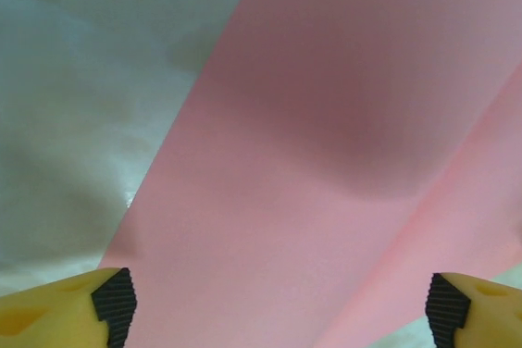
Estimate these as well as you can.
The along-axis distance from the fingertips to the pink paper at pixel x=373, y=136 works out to 1.5 inches.
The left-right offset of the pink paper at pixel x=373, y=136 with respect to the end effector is 1.2 inches right.
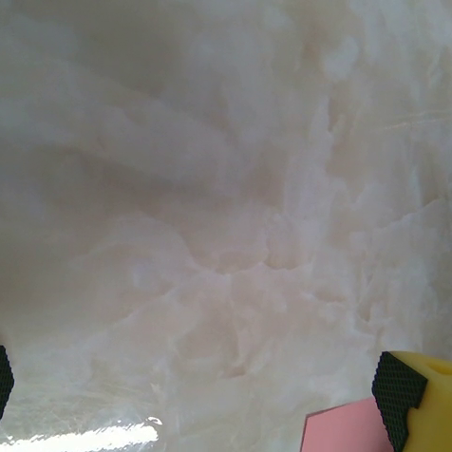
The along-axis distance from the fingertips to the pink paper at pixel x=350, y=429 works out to 2.5 inches.
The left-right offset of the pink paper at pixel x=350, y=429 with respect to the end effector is 3.4 inches right.
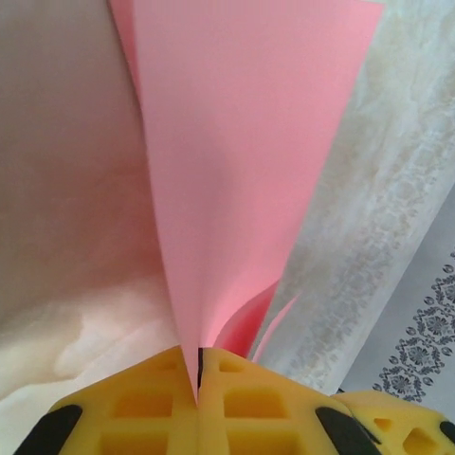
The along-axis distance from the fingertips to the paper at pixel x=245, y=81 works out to 1.6 inches.
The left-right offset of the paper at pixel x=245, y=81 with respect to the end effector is 0.5 inches right.
